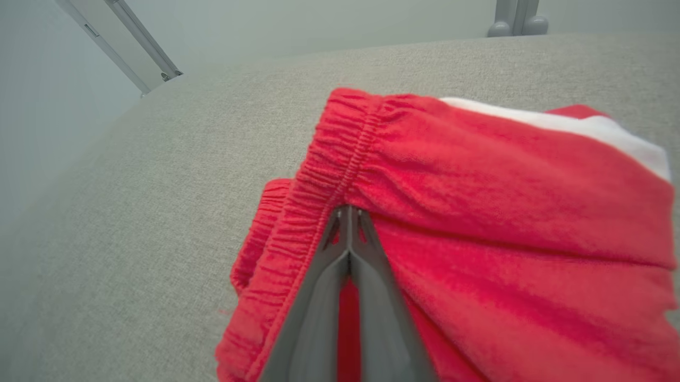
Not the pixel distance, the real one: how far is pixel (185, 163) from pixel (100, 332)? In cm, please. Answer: 14.5 cm
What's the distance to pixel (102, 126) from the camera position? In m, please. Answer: 0.691 m
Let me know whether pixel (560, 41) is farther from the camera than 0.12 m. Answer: Yes
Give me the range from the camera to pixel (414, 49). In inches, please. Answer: 10.3 in
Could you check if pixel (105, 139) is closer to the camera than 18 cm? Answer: No
